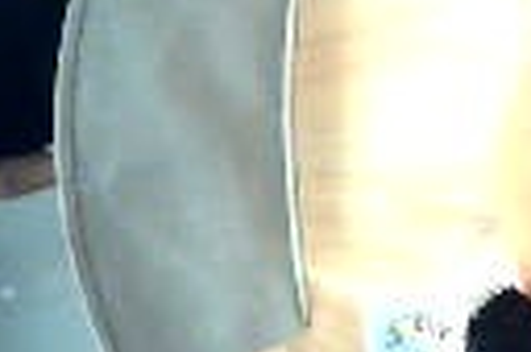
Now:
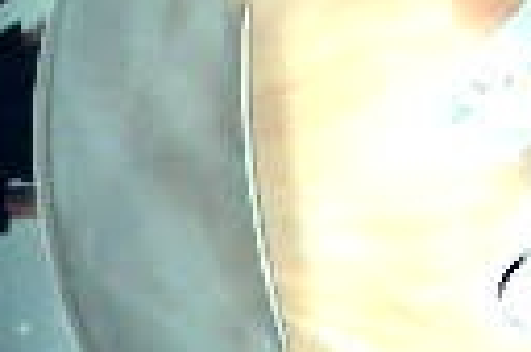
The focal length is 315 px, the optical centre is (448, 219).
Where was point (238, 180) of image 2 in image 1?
[274, 128]
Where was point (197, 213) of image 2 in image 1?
[228, 156]
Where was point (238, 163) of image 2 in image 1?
[275, 111]
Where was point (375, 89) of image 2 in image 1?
[459, 38]
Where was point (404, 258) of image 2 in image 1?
[473, 207]
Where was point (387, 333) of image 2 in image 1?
[438, 287]
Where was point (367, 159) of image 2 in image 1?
[441, 106]
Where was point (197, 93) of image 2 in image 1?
[242, 32]
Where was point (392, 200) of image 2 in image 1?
[466, 148]
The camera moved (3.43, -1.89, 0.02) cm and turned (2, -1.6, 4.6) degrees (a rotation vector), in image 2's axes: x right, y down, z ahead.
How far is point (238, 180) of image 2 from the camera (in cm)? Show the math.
Same point in image 1: (274, 128)
Lens distortion: too large to triangulate
Estimated depth ≈ 20.9 cm
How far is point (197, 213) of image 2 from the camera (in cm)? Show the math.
Same point in image 1: (228, 156)
Lens distortion: too large to triangulate
Estimated depth ≈ 18.4 cm
